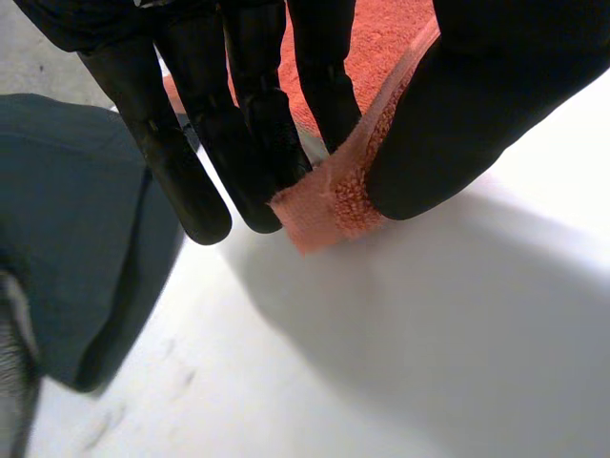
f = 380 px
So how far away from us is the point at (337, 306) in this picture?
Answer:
approx. 13.7 centimeters
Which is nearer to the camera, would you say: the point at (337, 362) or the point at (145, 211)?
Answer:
the point at (337, 362)
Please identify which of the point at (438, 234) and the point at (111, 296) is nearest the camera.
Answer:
the point at (438, 234)
